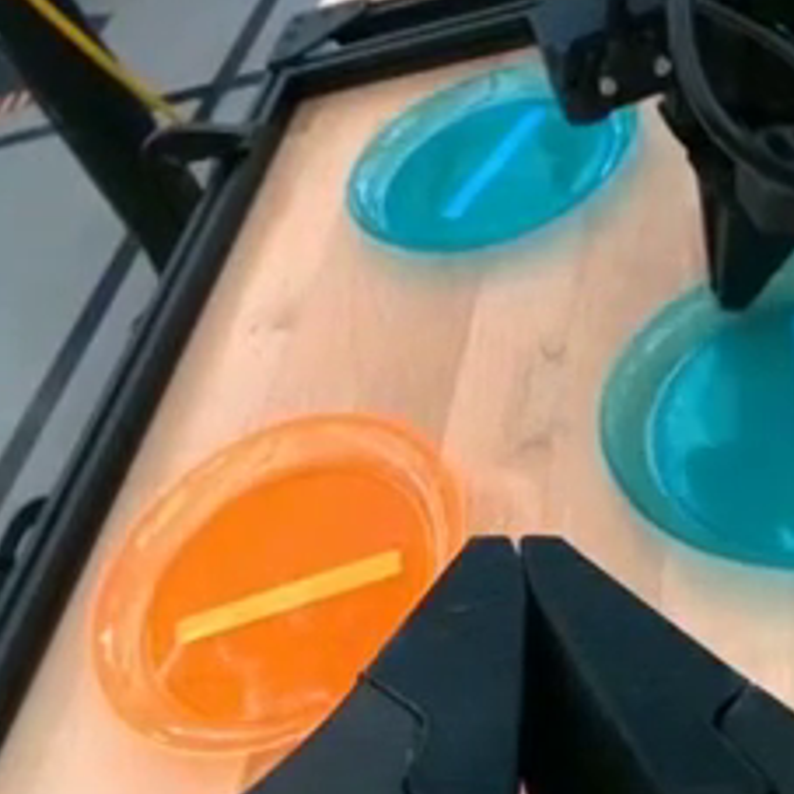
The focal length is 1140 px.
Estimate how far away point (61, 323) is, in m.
2.47
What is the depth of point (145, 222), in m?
1.73
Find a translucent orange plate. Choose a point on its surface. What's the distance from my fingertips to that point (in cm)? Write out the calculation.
Where the fingertips would meet: at (521, 609), depth ≈ 11.0 cm
Translucent orange plate: at (278, 561), depth ≈ 45.5 cm
Ahead = object depth − fingertip depth = 45.5 − 11.0 = 34.5 cm
Right of the fingertips ≈ -6.5 cm
Down from the fingertips ≈ 4.1 cm
Distance = √(ahead² + right² + down²) = √(34.5² + (-6.5)² + 4.1²) = 35.3 cm
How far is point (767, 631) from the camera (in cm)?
35.5
